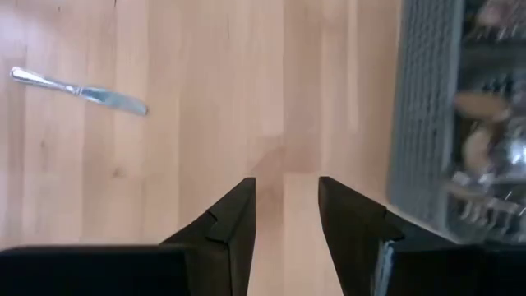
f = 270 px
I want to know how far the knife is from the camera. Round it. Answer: 38 centimetres
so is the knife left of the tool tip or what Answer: Yes
